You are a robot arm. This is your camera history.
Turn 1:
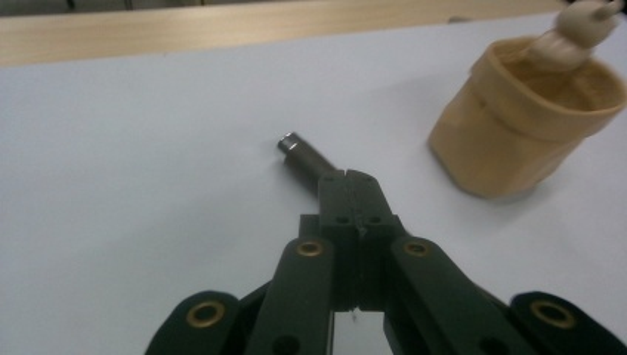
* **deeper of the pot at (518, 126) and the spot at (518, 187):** The spot at (518, 187).
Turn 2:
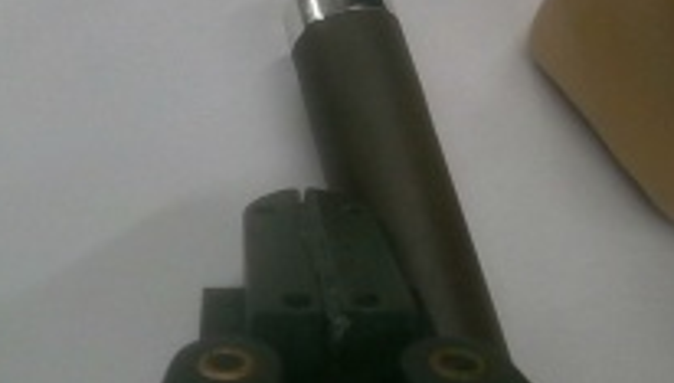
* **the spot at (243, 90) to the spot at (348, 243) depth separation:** 4.6 centimeters.
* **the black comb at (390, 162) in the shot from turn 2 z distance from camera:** 9.1 centimeters.
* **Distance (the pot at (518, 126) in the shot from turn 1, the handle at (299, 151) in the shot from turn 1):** 11.3 centimeters.
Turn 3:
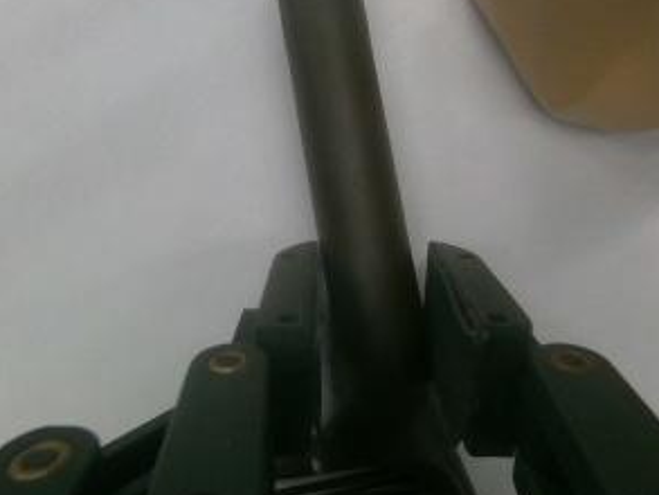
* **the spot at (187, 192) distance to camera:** 11.3 centimeters.
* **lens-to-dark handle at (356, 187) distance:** 8.6 centimeters.
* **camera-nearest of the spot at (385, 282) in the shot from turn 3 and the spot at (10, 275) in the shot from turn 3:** The spot at (385, 282) in the shot from turn 3.
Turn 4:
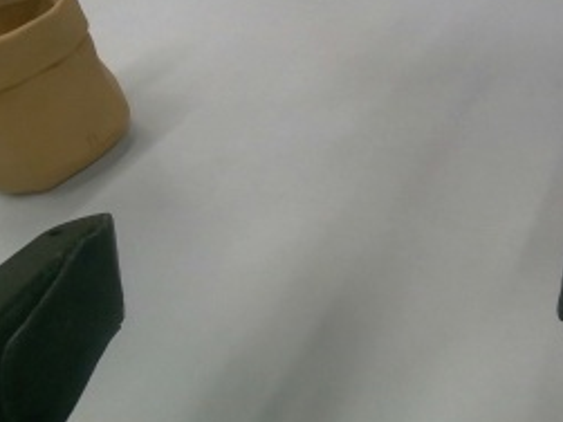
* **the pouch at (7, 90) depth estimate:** 18.9 centimeters.
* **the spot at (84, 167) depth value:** 23.9 centimeters.
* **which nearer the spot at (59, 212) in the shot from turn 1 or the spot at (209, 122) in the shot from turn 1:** The spot at (59, 212) in the shot from turn 1.
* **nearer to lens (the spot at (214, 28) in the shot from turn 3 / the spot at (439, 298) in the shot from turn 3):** The spot at (439, 298) in the shot from turn 3.
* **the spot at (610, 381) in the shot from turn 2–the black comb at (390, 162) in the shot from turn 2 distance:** 5.5 centimeters.
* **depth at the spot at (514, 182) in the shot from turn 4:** 24.2 centimeters.
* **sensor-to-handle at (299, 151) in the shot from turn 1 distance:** 18.0 centimeters.
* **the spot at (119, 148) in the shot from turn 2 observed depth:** 11.9 centimeters.
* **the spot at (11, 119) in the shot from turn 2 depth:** 11.7 centimeters.
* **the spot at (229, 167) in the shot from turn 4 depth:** 24.5 centimeters.
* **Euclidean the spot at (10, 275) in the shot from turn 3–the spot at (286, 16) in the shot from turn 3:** 8.2 centimeters.
